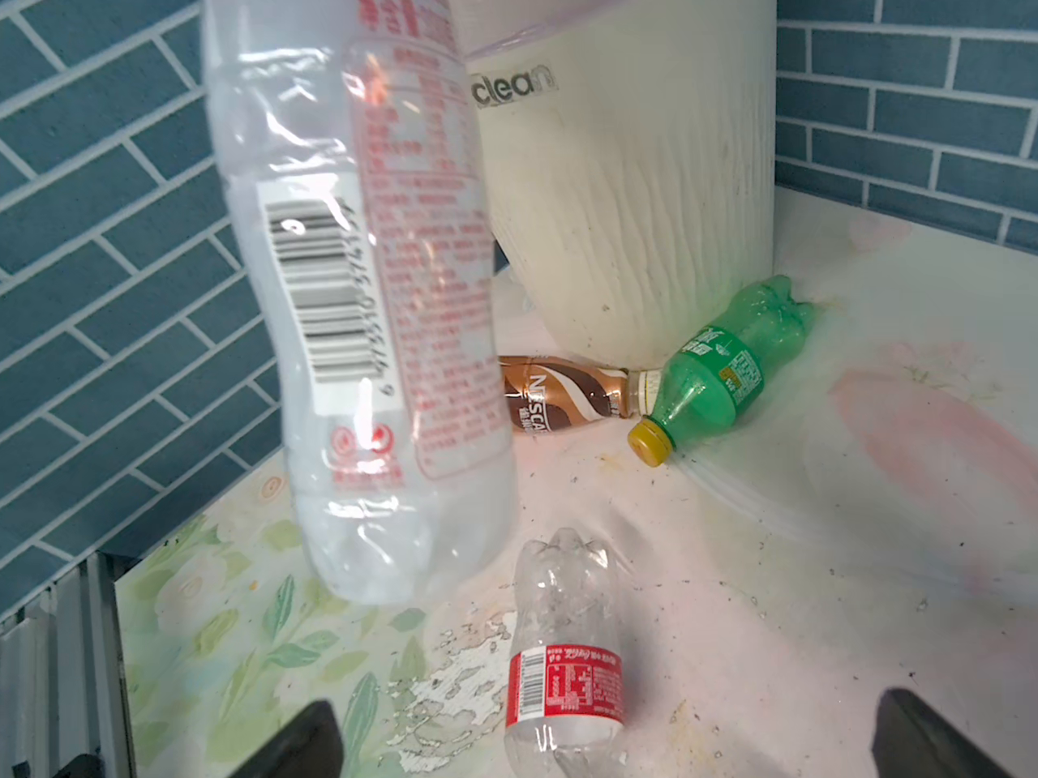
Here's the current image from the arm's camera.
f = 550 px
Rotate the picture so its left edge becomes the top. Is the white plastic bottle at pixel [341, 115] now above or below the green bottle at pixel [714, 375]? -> Above.
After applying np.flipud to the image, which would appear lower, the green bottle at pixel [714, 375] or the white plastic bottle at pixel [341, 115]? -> The white plastic bottle.
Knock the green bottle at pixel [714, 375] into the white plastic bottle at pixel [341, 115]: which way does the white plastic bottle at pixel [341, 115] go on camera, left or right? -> Left.
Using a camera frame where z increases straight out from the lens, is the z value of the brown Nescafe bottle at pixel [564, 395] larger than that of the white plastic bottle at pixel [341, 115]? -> Yes.
